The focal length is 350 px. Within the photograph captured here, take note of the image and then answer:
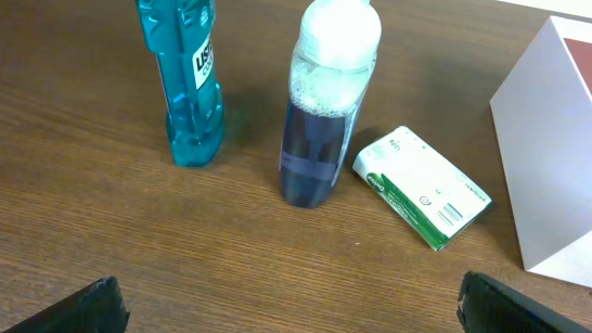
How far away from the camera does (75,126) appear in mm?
281

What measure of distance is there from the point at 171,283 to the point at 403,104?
0.855ft

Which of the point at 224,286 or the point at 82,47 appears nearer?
the point at 224,286

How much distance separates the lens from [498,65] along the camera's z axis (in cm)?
41.2

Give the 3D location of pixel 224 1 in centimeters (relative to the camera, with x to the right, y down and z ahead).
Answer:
(-8.7, -20.3, 43.4)

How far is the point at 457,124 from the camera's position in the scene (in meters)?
0.335

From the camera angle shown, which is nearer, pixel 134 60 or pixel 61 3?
pixel 134 60

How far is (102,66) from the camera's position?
0.331 m

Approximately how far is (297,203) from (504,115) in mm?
220

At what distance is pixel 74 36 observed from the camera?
1.170 feet

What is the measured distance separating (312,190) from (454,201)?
9.8 centimetres

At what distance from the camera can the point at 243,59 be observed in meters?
0.363

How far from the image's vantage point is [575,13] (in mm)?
524

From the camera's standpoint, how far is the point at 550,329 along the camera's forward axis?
0.208 ft

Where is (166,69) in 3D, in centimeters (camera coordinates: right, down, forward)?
(-7.3, -5.4, 19.8)

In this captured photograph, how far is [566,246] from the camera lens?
0.697ft

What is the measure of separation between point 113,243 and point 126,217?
2.0 centimetres

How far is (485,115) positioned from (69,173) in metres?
0.369

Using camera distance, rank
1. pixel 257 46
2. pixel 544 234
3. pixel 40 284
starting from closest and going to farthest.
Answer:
1. pixel 40 284
2. pixel 544 234
3. pixel 257 46

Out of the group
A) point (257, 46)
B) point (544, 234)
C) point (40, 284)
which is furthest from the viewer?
point (257, 46)

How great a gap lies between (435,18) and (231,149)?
354mm

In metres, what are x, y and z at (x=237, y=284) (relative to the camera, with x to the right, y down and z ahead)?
(-0.036, 0.073, 0.215)

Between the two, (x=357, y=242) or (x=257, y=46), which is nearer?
(x=357, y=242)
